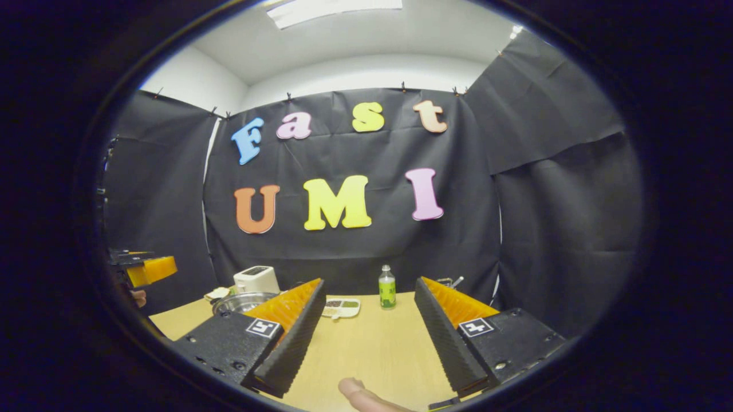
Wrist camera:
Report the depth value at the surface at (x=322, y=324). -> 0.524 meters.
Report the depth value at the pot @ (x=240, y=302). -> 0.434 meters.
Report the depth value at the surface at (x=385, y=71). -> 1.191 meters.
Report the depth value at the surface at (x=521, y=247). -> 0.652 meters.
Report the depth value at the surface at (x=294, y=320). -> 0.081 meters.
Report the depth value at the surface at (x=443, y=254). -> 0.889 meters.
